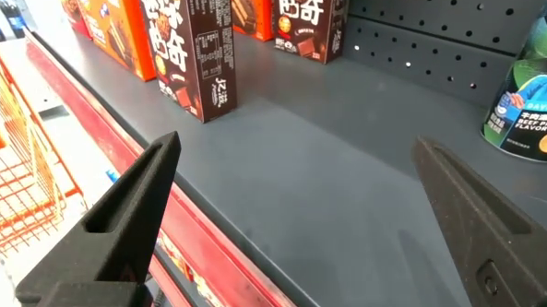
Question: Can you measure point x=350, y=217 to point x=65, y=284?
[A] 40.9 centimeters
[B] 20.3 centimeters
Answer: B

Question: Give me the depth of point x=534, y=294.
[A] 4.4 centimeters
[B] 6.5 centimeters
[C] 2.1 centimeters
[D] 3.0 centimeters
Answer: B

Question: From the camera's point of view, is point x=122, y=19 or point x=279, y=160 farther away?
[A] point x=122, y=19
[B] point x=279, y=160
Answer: A

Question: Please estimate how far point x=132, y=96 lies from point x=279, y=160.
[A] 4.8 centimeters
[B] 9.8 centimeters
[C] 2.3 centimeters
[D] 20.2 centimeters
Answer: D

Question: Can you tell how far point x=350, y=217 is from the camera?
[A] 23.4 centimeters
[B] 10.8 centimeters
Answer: A

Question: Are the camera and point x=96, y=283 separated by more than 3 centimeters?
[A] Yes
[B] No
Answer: A

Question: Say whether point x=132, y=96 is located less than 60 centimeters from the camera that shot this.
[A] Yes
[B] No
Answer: A

